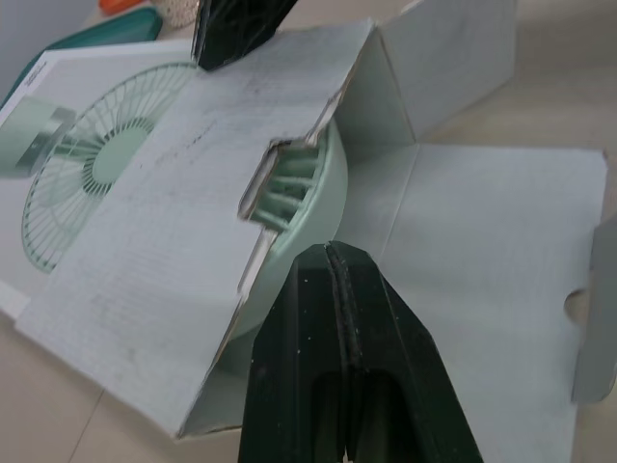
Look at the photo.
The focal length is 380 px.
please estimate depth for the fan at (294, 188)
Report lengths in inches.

That's 5.1 in.

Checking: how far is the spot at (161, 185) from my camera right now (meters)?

I'd estimate 0.142 m.

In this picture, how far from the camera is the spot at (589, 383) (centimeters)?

Approximately 13.3 cm.

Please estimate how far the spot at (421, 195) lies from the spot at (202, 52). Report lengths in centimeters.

Just about 12.3 cm.

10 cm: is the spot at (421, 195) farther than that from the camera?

yes

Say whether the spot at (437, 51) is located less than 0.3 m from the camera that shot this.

yes

